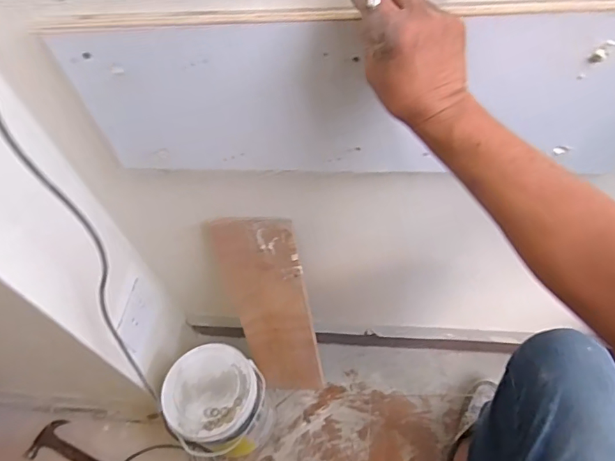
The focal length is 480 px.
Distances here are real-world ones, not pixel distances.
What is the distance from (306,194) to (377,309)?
1.005 ft

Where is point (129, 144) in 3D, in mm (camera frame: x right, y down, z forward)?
(-230, -111, 630)

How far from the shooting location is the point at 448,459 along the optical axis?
920 mm

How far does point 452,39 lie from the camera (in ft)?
1.26

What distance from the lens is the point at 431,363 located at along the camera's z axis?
104.2cm

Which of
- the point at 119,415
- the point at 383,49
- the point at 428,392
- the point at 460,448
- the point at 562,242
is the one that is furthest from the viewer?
the point at 119,415

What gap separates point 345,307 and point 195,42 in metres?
0.66

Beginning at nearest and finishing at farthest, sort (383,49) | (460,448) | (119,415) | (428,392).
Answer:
(383,49)
(460,448)
(428,392)
(119,415)

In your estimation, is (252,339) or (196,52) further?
(252,339)

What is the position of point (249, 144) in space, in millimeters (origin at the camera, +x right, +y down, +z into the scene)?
(-74, -110, 615)

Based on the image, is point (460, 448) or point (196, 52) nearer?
point (196, 52)

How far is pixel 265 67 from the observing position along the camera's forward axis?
20.46 inches

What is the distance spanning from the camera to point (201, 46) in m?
0.51

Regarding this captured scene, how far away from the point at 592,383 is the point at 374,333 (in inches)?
21.30

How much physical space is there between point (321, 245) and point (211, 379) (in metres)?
0.33

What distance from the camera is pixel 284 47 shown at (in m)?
0.49

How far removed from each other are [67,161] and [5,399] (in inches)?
27.01

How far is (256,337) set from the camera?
3.096 ft

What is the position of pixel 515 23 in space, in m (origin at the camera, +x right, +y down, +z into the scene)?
(0.199, -0.198, 0.446)

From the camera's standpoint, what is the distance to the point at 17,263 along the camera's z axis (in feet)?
2.14

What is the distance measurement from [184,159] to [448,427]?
76.9 cm

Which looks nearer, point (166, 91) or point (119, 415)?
point (166, 91)

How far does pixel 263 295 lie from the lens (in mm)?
884
